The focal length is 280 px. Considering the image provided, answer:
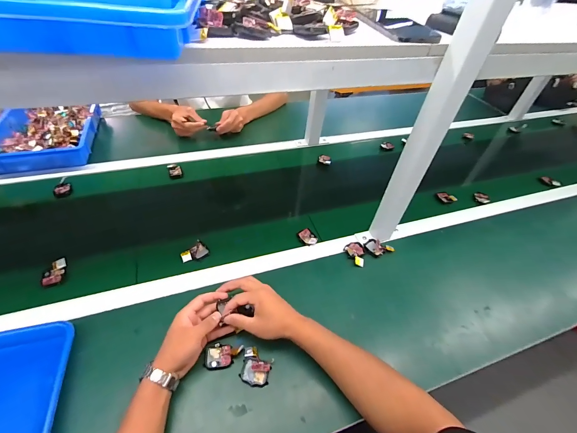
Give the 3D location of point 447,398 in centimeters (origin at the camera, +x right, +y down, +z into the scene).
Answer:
(57.6, 66.0, 101.8)

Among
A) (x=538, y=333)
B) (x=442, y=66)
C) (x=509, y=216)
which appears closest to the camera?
(x=442, y=66)

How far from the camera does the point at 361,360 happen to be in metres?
0.423

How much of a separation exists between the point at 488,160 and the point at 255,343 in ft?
4.177

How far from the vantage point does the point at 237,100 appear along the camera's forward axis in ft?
3.779

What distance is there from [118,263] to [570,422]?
59.47 inches

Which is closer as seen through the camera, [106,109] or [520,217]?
[520,217]

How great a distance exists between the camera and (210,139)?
947mm

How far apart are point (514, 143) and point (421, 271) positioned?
0.865 meters

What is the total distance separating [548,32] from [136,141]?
1.234 m

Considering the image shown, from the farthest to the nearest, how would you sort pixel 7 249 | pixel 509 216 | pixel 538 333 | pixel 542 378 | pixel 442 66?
pixel 542 378
pixel 7 249
pixel 509 216
pixel 538 333
pixel 442 66

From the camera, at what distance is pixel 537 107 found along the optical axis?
4.262ft

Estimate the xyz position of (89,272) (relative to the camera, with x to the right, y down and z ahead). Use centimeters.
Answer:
(-40.7, 11.4, 57.3)

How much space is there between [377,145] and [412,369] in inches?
27.28

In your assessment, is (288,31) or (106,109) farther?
(106,109)

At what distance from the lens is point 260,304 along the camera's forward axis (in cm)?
45.1

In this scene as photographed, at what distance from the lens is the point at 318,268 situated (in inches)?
23.37

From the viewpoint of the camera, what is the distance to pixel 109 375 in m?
0.451

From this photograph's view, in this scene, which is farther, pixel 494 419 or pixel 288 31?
pixel 494 419

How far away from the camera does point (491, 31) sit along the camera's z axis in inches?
14.53

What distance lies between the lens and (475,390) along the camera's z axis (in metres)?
1.026

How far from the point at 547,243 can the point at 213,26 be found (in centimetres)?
88.6

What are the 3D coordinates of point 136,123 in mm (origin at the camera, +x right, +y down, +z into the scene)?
(-549, -336, 1014)
